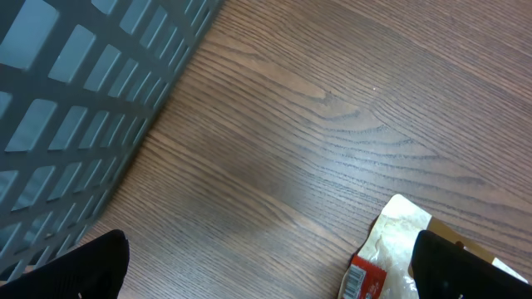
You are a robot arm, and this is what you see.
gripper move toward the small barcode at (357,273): right: 9.0 cm, down: 15.4 cm, forward: 11.4 cm
